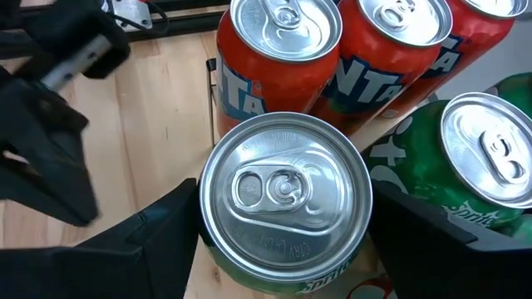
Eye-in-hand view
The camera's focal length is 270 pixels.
sensor-to-green can located at x=287, y=199 distance	8.9 cm
gripper lateral delta to the green can located at x=287, y=199	0.3 cm to the left
